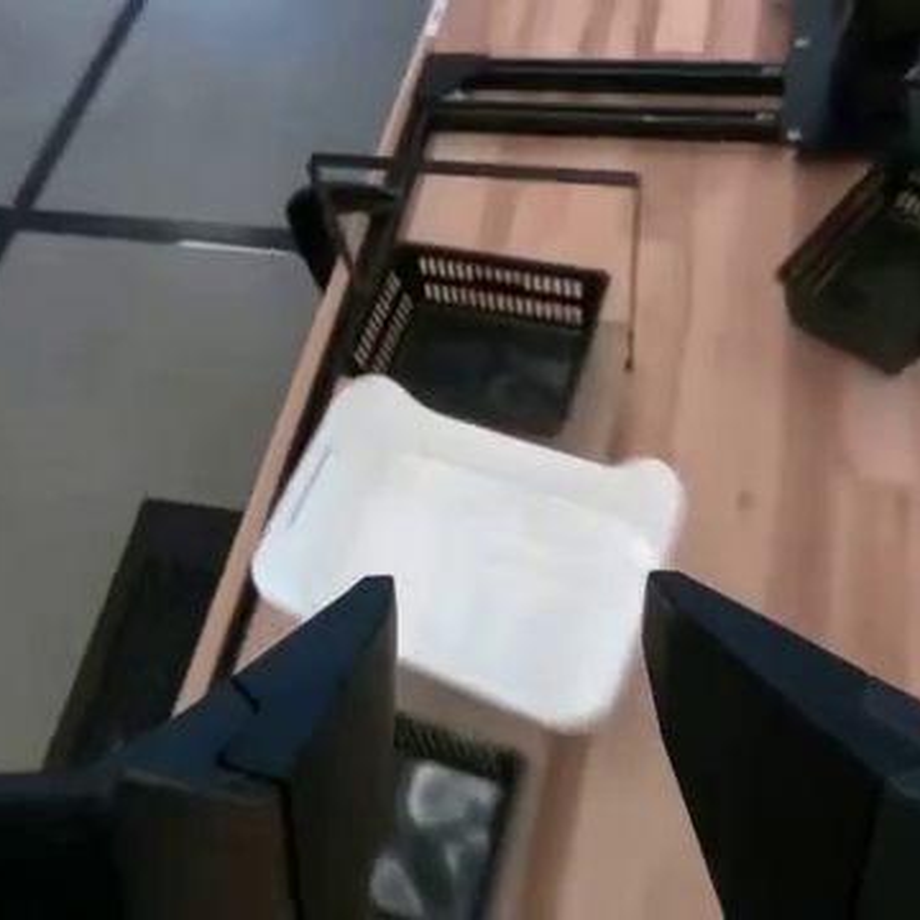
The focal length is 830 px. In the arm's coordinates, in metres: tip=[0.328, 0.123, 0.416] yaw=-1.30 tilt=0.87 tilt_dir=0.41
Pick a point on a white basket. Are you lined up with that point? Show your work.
White basket: pixel (474, 550)
Spot straight below the gripper: (591, 857)
Error right in the picture ≈ -0.051 m
Error up in the picture ≈ 0.156 m
Picture right, in the arm's axes = (cos(yaw), sin(yaw)) = (cos(-1.30), sin(-1.30)) = (0.267, -0.964)
Picture up, in the arm's axes = (-sin(yaw), cos(yaw)) = (0.964, 0.267)
Move = error right × picture right + error up × picture up = -0.051 × (0.267, -0.964) + 0.156 × (0.964, 0.267) = (0.137, 0.091) m
New position = tip + move = (0.328, 0.123) + (0.137, 0.091) = (0.465, 0.214) m
Length of the move = √(0.137² + 0.091²) = 0.164 m
Lined up (within 0.02 m)? 0.164 ≥ 0.02, so no
